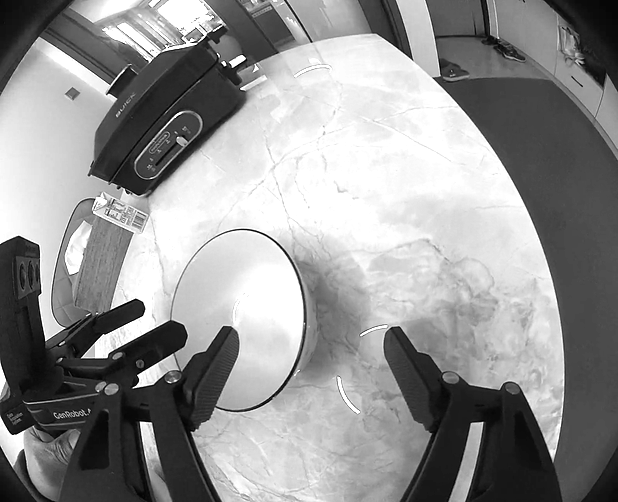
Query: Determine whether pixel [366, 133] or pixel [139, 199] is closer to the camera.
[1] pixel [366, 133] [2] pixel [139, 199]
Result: 1
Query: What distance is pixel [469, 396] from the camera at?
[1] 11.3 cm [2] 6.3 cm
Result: 2
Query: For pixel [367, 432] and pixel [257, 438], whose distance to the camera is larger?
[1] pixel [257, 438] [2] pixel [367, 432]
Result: 1
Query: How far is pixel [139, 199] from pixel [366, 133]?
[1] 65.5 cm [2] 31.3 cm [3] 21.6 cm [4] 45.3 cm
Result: 4
